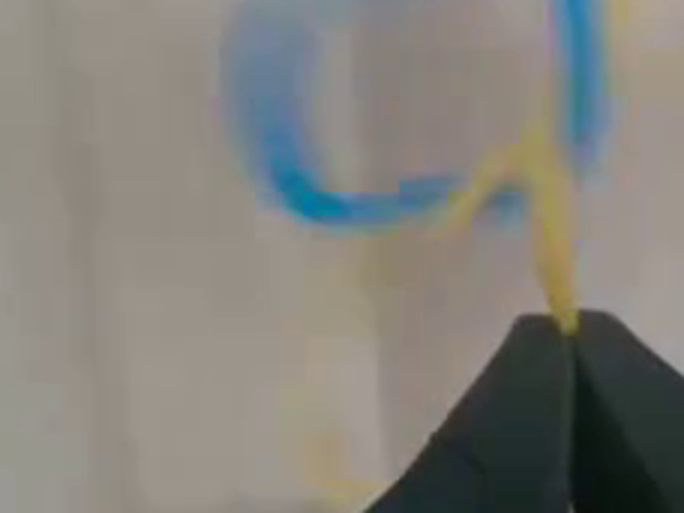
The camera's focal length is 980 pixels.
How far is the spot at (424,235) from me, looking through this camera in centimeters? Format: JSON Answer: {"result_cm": 17.5}
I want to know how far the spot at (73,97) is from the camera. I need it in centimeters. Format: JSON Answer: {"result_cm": 17.1}
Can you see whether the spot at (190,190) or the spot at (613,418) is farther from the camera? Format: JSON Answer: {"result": "spot at (190,190)"}
